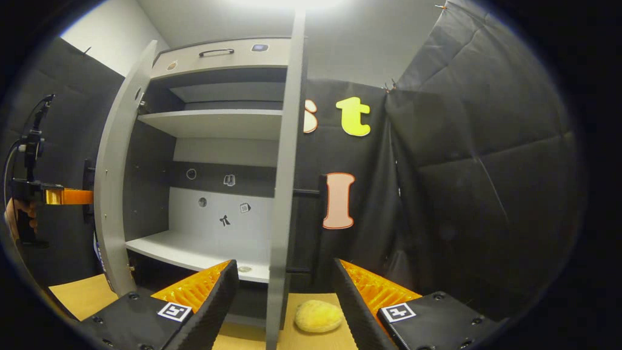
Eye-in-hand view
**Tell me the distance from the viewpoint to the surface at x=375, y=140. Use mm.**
355 millimetres

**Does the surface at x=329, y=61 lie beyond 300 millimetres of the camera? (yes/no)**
yes

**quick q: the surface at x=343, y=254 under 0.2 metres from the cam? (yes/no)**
no

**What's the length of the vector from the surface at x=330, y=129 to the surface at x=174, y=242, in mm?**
325 millimetres

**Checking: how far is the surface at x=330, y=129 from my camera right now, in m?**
0.36 metres

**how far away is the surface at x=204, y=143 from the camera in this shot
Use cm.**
22 centimetres

